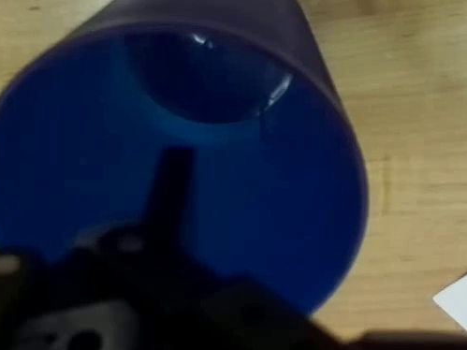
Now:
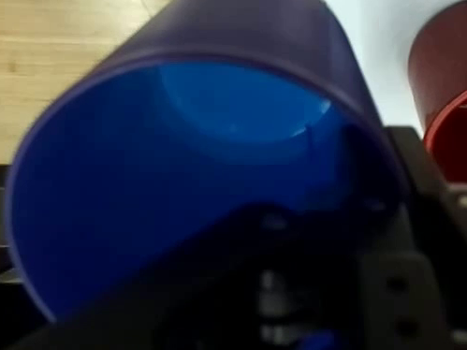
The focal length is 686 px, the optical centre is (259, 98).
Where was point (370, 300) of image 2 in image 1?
on the gripper
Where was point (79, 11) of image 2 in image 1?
hidden
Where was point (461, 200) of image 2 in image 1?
on the gripper
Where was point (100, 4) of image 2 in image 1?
hidden
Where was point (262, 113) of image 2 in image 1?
out of view
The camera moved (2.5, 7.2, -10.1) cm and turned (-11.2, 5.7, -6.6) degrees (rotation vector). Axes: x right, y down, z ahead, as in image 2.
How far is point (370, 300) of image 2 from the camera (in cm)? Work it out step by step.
Match in image 1: it moves with the camera, so can't triangulate
Depth by eye: about 9.2 cm
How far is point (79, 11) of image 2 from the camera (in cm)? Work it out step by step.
Match in image 1: hidden, so can't triangulate
Depth by eye: about 38.1 cm
